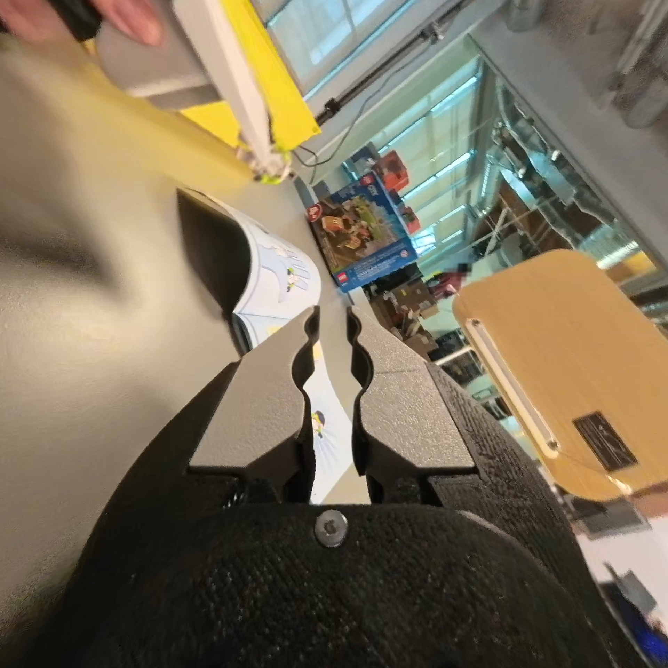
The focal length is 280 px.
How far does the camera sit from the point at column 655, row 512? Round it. 2.0 metres
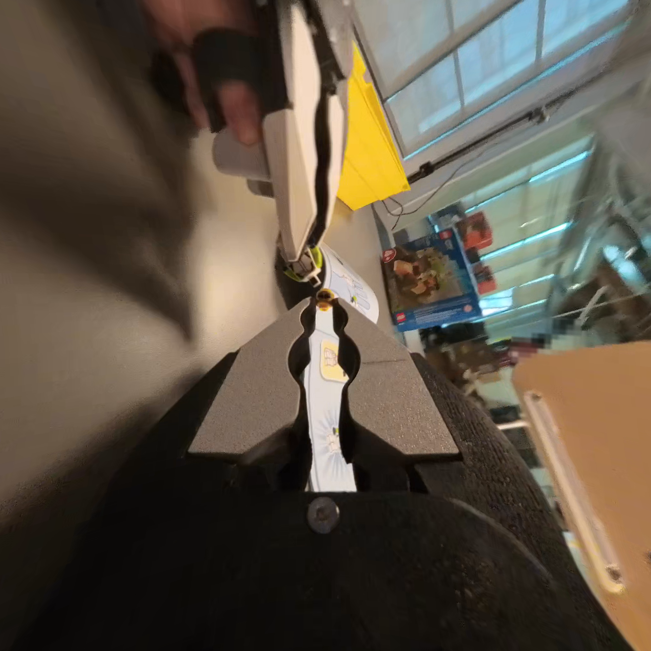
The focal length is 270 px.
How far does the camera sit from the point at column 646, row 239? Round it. 2.9 metres
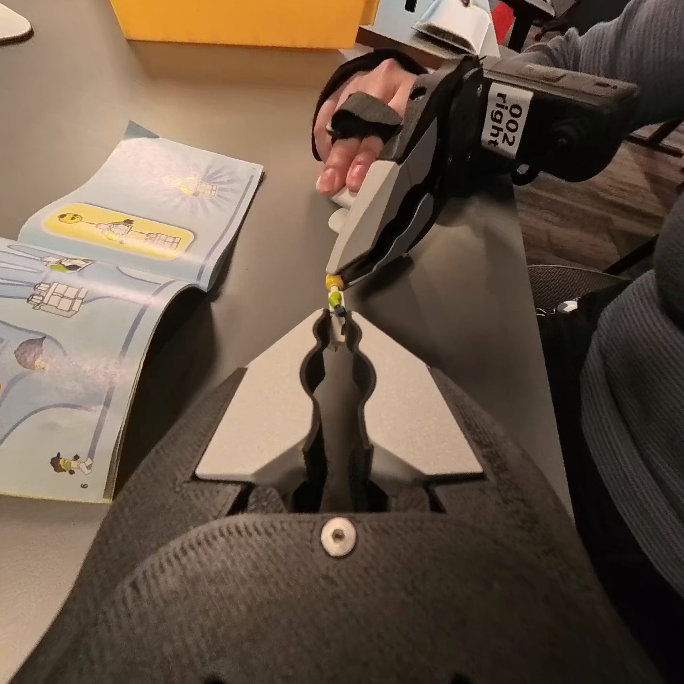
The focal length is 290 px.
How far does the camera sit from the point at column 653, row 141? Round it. 2.3 metres
